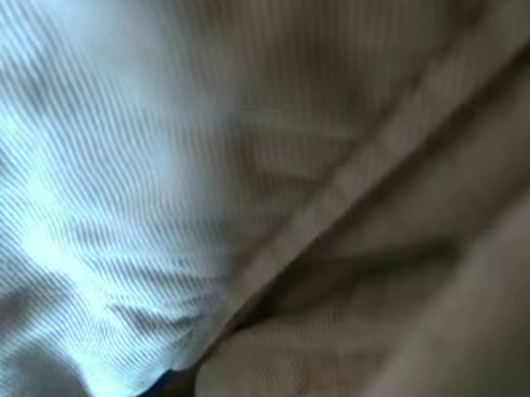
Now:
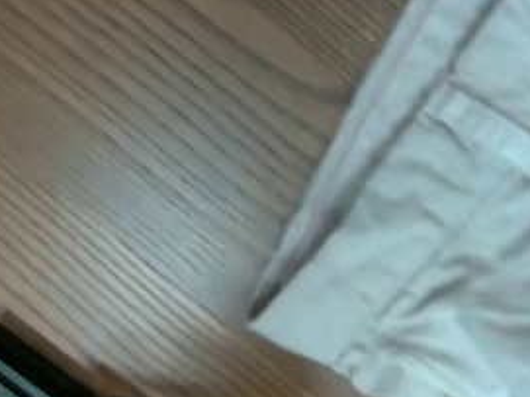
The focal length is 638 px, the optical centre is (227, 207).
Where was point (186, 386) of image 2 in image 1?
out of view
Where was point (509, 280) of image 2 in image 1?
out of view
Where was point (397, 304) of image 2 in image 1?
out of view
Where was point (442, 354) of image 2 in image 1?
out of view
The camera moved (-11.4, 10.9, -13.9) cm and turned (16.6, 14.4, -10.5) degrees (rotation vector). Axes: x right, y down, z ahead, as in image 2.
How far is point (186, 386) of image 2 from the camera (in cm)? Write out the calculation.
Same point in image 1: out of view, so can't triangulate
Depth by eye ≈ 31.6 cm
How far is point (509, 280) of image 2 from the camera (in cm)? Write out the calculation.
Same point in image 1: out of view, so can't triangulate
Depth by eye ≈ 25.5 cm
